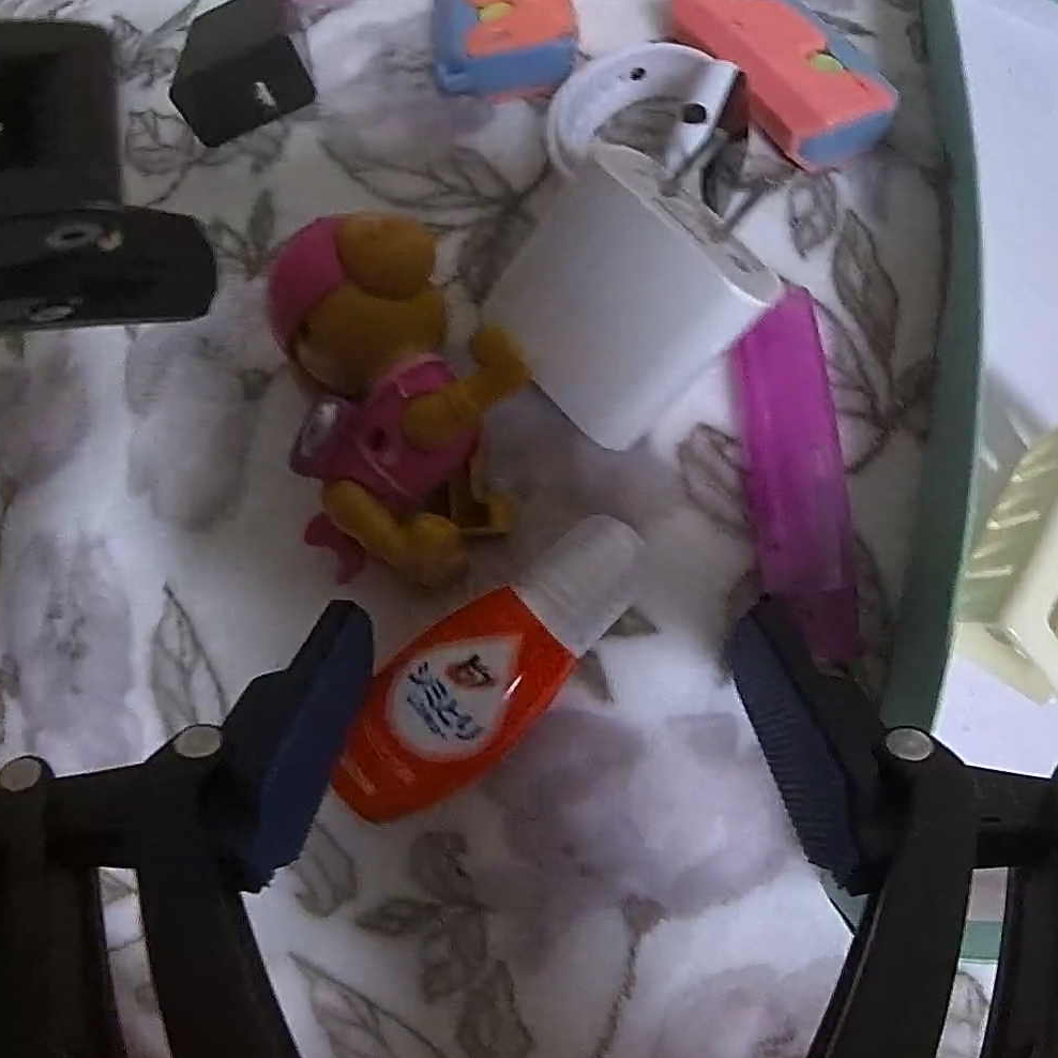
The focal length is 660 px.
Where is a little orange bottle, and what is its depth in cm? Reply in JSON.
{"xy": [472, 684], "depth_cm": 11.0}
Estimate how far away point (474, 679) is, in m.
0.110
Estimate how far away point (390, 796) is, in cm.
10.9
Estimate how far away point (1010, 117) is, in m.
0.153
